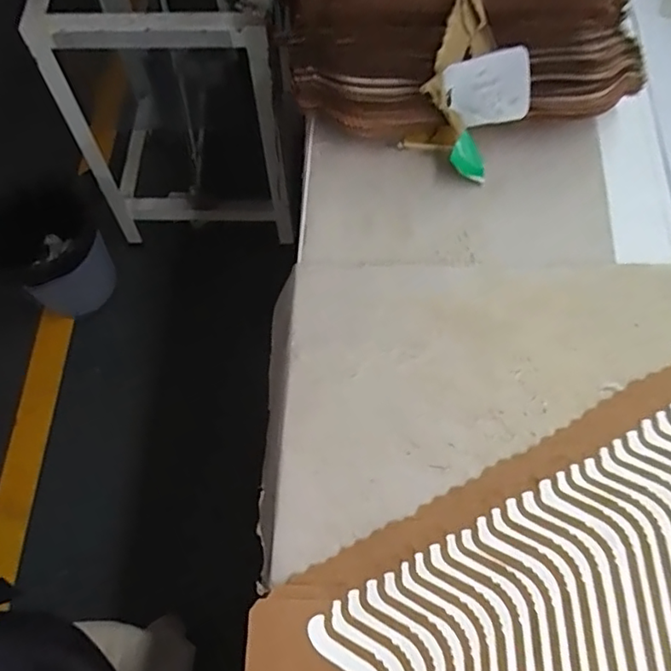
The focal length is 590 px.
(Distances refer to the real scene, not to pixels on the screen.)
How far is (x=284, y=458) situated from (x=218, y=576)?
854mm

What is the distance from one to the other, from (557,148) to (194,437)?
45.42 inches

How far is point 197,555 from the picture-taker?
4.470 ft

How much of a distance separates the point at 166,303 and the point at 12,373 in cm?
44.7

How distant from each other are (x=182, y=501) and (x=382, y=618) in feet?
3.486

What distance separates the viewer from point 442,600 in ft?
1.723

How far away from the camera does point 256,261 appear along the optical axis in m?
1.613

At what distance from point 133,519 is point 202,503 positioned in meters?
0.193

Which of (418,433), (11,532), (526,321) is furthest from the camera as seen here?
(11,532)

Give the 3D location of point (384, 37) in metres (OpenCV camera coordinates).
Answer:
(0.058, -0.357, 0.737)

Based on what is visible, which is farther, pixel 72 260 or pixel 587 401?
pixel 72 260

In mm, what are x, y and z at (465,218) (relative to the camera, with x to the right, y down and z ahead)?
(155, -139, 722)

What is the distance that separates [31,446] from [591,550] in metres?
1.346

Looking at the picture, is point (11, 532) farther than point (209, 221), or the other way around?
point (209, 221)

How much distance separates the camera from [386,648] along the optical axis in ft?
1.660

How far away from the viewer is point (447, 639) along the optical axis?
50.8 cm

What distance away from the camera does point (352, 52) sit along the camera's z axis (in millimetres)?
734

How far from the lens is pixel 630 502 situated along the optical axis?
0.573 meters

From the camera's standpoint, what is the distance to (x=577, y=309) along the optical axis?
67.7 cm

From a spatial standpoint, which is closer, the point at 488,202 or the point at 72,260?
the point at 488,202

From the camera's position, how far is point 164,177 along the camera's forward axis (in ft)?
5.247

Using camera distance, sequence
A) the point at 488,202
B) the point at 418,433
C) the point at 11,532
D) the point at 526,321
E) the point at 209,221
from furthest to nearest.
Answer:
the point at 209,221 > the point at 11,532 > the point at 488,202 > the point at 526,321 > the point at 418,433

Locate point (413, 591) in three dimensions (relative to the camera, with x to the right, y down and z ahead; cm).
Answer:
(7.1, 23.7, 52.8)
